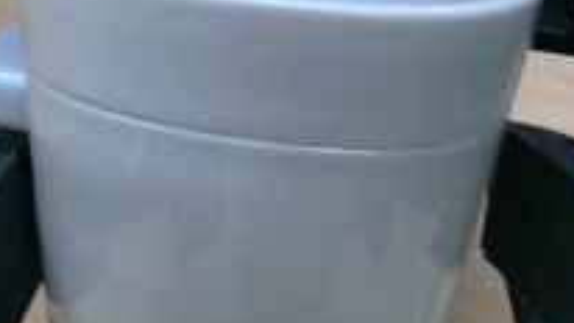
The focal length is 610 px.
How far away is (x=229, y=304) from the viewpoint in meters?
0.075

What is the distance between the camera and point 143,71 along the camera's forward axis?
0.200 ft

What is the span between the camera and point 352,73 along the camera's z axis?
2.41 inches

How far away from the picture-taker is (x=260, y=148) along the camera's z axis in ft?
0.211

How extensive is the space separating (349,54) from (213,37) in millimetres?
14

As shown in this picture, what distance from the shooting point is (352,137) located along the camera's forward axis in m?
0.065

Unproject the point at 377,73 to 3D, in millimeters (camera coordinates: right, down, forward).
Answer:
(9, -9, 62)

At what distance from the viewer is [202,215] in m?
0.069

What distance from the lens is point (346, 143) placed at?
2.57 inches

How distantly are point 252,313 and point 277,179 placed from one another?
0.019 metres

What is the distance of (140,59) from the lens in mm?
60

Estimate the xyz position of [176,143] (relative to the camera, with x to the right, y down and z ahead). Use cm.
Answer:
(-1.2, -0.2, 6.4)

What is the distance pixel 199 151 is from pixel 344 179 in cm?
1.6

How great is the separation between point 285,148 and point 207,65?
0.012m

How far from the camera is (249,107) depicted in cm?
6.2

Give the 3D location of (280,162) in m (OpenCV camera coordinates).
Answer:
(-0.001, 0.000, 0.065)
